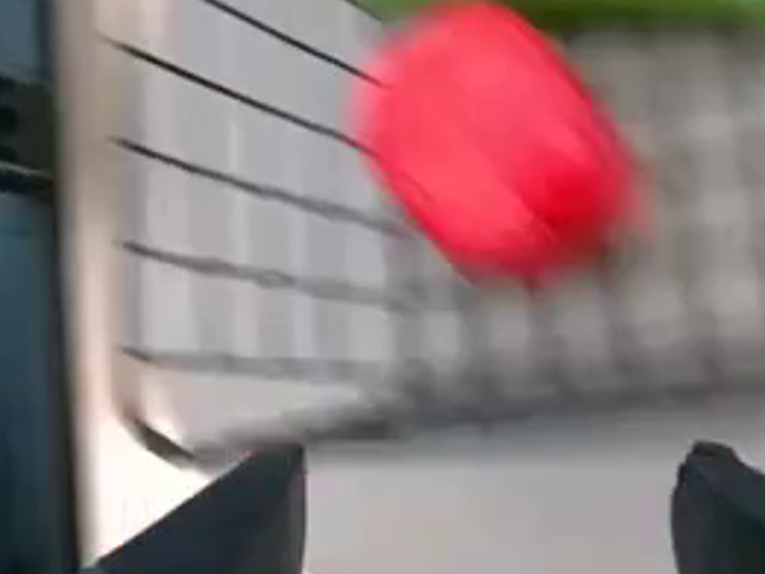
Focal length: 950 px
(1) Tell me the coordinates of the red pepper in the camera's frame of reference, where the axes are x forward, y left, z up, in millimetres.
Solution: (270, -24, 54)
